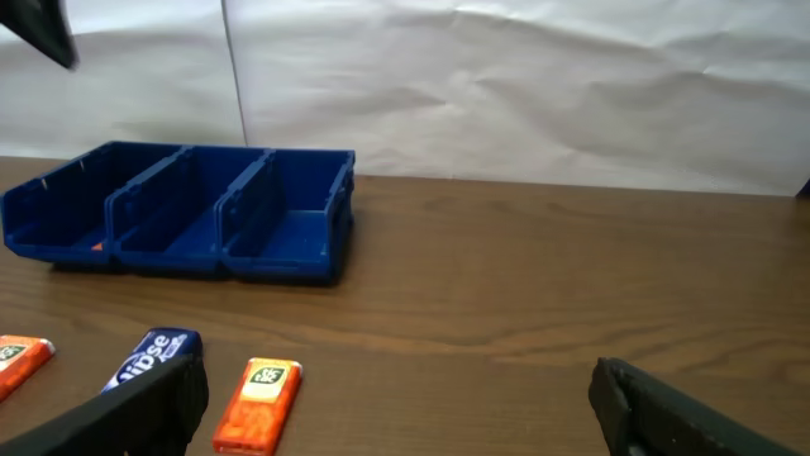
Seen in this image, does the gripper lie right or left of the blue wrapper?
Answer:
right
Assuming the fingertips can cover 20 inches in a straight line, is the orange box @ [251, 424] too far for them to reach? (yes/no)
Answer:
No
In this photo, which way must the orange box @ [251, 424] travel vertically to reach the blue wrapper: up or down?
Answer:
up
